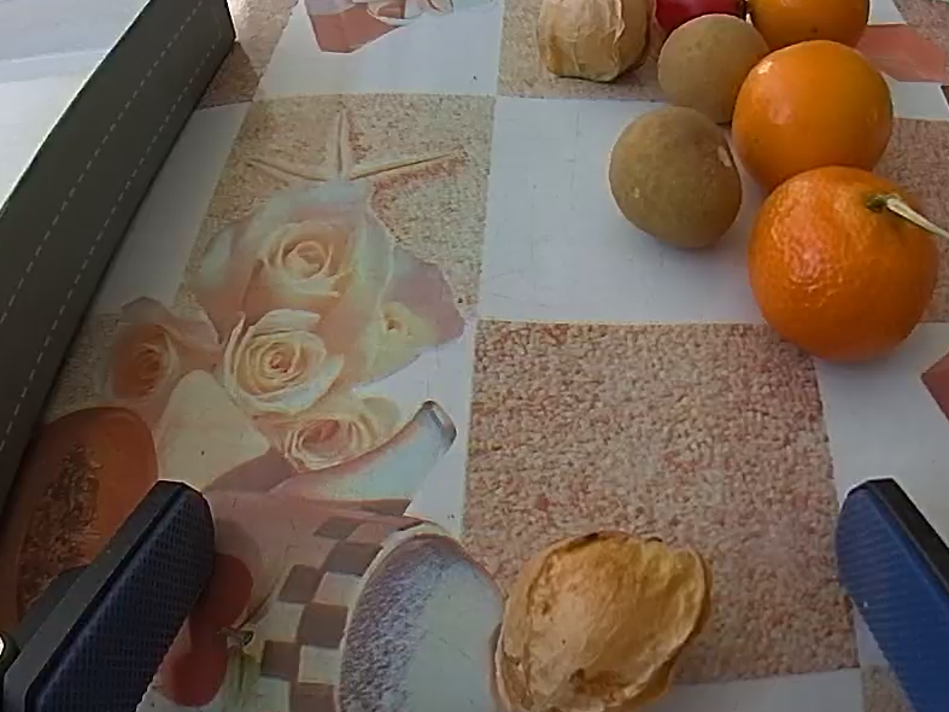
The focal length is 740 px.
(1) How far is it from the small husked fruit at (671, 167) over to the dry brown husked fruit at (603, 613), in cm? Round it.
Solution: 7 centimeters.
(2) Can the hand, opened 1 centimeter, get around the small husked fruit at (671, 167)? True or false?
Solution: False.
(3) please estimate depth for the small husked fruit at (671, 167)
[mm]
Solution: 117 millimeters.
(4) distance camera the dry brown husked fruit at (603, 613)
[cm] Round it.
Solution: 7 centimeters.
